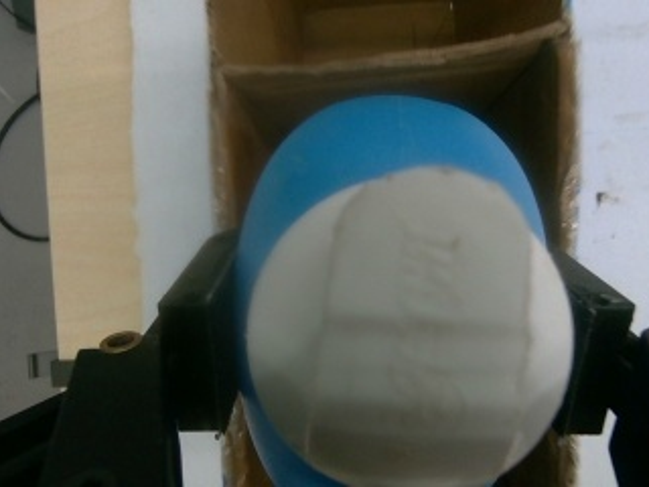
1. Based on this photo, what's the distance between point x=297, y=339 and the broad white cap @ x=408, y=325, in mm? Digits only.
17
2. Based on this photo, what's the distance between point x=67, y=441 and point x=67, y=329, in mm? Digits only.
327
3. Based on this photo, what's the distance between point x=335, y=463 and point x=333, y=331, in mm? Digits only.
21
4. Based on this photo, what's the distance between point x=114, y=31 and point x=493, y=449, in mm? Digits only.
362
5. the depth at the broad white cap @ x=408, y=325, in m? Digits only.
0.063
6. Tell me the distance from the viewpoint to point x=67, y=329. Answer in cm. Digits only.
33.6
